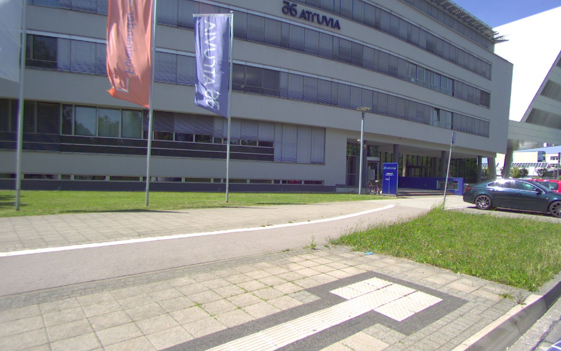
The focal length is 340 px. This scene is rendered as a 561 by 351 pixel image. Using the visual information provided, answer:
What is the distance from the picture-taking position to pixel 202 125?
70.9ft

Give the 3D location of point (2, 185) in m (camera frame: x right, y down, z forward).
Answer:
(-14.93, 0.53, 18.63)

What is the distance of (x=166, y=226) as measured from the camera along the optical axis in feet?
23.8

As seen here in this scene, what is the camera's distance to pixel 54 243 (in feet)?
18.2

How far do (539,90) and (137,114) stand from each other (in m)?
52.3

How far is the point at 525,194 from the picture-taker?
1389 centimetres

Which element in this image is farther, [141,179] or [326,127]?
[326,127]

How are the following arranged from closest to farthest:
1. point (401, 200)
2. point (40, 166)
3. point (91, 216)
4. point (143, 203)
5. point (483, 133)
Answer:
point (91, 216) < point (143, 203) < point (401, 200) < point (40, 166) < point (483, 133)

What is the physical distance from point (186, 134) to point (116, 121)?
5742 millimetres

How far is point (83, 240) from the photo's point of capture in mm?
5826

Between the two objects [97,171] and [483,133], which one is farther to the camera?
[483,133]

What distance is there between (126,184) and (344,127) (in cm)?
1550

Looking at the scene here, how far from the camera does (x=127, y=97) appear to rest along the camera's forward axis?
35.0 ft

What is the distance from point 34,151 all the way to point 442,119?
32879 millimetres

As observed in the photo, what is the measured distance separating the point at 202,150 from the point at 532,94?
48.9 metres

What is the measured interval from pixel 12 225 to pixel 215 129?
618 inches

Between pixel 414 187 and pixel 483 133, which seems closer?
pixel 414 187

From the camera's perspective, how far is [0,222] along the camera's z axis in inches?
279

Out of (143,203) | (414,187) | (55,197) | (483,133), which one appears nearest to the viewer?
(143,203)

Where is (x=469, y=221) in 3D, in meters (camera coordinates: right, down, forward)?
(5.20, 1.22, 9.17)

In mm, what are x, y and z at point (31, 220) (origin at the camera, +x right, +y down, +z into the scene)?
(-5354, 923, 7436)

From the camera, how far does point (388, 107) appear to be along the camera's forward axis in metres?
28.0

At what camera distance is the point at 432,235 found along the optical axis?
7210 millimetres
